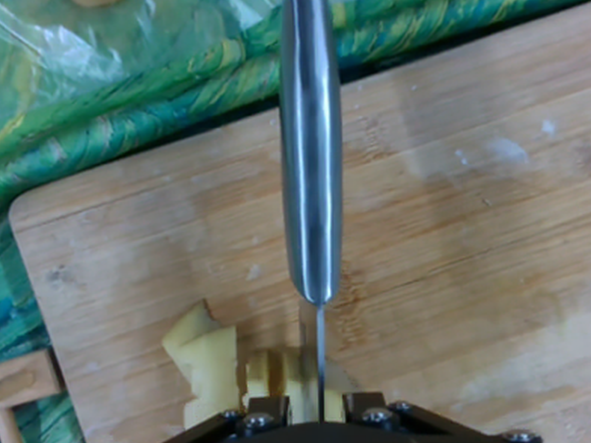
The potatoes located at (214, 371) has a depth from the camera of 26 cm.
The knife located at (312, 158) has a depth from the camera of 14 cm.
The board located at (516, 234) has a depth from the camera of 26 cm.
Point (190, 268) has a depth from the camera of 28 cm.
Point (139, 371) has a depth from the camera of 28 cm.
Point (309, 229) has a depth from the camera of 15 cm.
